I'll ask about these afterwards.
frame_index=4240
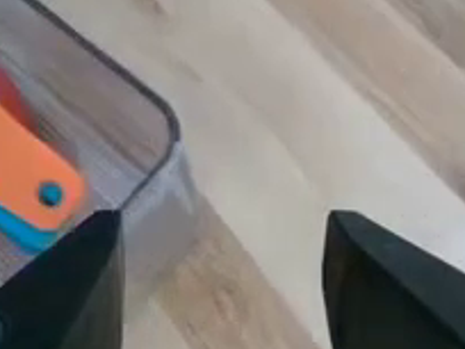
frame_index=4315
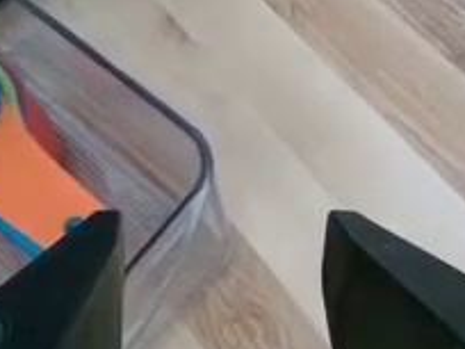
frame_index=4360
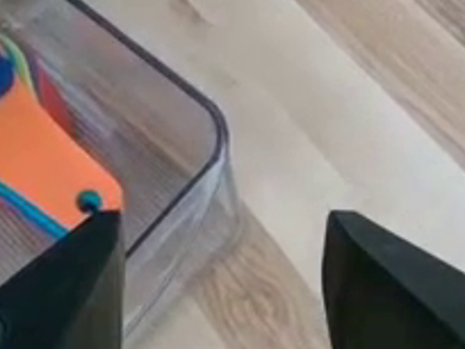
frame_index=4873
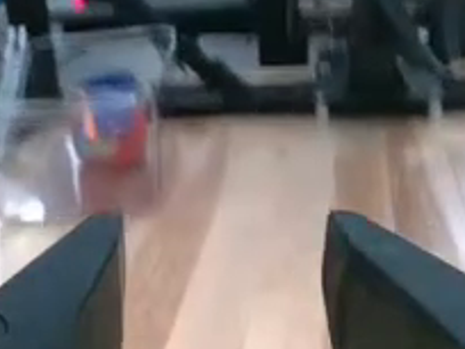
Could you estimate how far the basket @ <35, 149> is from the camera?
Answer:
~55.4 centimeters
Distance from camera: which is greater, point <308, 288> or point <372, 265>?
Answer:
point <308, 288>
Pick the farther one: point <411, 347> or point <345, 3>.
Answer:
point <345, 3>
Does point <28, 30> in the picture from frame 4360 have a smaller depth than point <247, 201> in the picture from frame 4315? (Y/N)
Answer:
N
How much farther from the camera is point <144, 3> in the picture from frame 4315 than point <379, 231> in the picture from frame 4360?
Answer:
32.8 centimeters
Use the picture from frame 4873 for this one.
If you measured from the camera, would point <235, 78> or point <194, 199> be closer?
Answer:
point <194, 199>
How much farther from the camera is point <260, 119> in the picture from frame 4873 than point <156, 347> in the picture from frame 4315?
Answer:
42.3 centimeters
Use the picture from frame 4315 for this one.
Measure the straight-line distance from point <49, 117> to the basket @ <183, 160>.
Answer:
~8.8 centimeters
